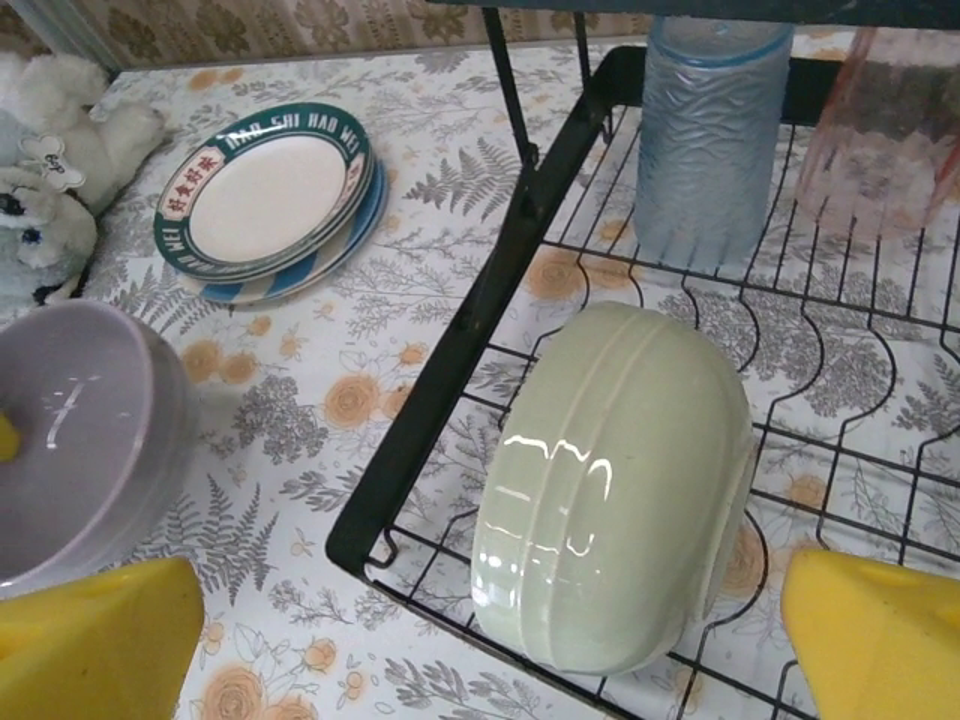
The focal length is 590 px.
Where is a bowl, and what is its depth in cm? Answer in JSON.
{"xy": [621, 473], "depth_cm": 18.5}
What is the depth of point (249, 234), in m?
0.501
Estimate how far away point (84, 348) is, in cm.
34.8
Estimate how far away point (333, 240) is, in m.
0.476
